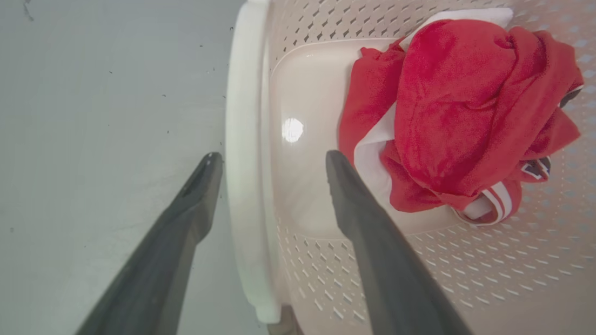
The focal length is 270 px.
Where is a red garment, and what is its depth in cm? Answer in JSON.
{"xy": [480, 81], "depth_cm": 17.9}
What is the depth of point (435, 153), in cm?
19.6
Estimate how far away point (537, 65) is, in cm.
17.2
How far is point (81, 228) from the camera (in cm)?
24.5
